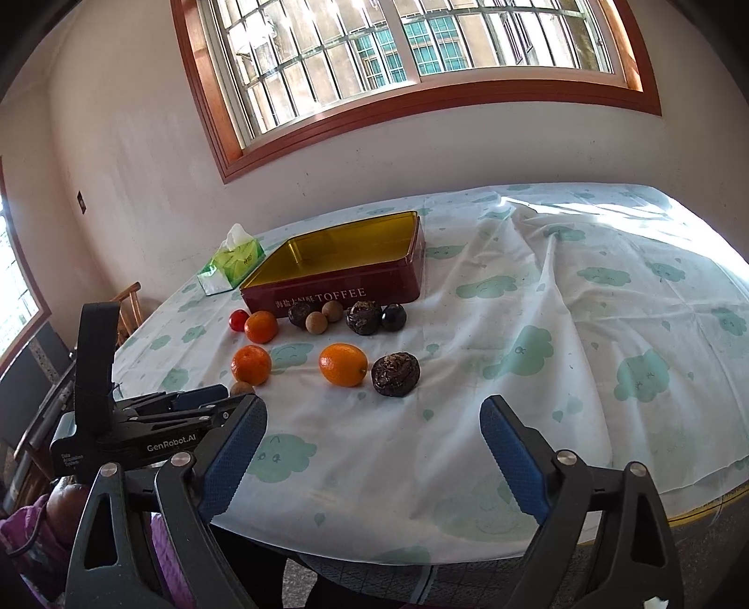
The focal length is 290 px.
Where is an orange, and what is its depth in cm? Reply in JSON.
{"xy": [341, 362], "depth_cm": 22.2}
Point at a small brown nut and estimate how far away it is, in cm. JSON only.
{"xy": [316, 322], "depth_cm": 30.1}
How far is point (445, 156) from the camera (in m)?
0.693
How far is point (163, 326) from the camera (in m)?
0.500
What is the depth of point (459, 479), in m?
0.146
